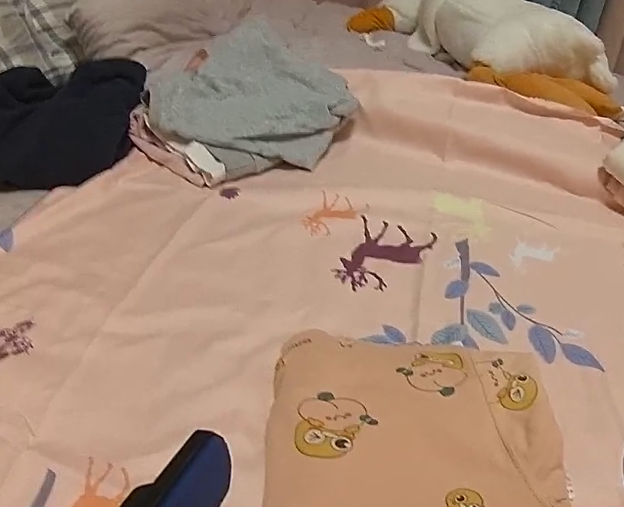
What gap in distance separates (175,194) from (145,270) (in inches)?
5.37

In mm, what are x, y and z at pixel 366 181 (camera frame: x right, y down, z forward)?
(65, -88, 569)

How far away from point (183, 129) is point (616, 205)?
0.59 m

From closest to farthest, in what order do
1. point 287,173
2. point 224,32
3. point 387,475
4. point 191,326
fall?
point 387,475 < point 191,326 < point 287,173 < point 224,32

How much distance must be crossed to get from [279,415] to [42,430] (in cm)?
17.4

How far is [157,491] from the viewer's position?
0.09 m

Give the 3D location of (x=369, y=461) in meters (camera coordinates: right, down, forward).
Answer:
(0.027, 0.112, 0.237)

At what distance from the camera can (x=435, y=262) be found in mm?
448

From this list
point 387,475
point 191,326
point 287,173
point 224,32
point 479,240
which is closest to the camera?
point 387,475

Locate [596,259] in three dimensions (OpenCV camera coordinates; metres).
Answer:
(0.321, 0.002, 0.465)

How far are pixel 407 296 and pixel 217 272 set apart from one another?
0.563 feet

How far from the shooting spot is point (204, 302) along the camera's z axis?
1.266 feet

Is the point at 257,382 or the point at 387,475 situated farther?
the point at 257,382

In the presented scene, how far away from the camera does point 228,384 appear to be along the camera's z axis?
1.042 ft

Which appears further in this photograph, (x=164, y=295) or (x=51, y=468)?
(x=164, y=295)

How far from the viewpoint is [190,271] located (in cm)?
41.6

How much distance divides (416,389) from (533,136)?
1.620ft

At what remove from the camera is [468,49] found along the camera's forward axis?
829mm

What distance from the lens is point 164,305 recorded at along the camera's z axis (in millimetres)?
380

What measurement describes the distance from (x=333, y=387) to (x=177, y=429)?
0.354ft

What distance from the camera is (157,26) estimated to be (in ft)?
2.55

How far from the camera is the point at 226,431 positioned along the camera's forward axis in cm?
28.5

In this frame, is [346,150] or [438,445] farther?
[346,150]
